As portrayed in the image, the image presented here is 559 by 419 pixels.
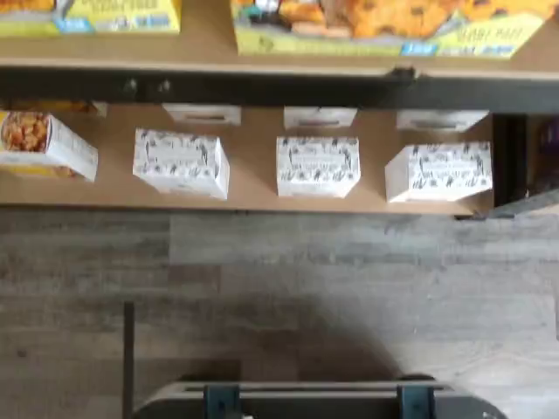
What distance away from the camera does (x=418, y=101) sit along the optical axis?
0.336 metres

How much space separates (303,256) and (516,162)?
40.7cm

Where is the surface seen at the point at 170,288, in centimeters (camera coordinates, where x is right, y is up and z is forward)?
(-22.2, -13.3, 100.6)

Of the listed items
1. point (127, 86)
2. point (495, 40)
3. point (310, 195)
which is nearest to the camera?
point (495, 40)

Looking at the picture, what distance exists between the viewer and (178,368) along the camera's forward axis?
99.0cm

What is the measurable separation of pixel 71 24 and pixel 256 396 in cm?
51.0

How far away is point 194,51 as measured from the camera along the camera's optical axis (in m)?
0.300

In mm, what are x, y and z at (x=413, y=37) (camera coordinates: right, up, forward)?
(66, 94, 276)

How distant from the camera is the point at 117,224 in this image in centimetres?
102.0

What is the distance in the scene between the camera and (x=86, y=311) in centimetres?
100.3

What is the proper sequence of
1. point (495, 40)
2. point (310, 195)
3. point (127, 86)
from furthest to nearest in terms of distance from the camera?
point (310, 195)
point (127, 86)
point (495, 40)

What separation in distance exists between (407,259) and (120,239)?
1.809ft

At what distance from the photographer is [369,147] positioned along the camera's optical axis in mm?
941

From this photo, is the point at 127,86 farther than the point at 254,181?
No

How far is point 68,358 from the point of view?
0.996 m

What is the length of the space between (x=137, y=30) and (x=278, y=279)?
0.749 metres

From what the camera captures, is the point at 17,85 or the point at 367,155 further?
the point at 367,155

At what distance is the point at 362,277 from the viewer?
100.3 centimetres

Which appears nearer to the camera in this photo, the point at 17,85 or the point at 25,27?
the point at 25,27

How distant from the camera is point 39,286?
100.9 cm

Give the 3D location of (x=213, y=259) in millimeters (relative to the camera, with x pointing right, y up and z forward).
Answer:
(-141, -78, 1012)

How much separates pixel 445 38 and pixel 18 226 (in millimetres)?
960

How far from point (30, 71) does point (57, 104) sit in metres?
0.649
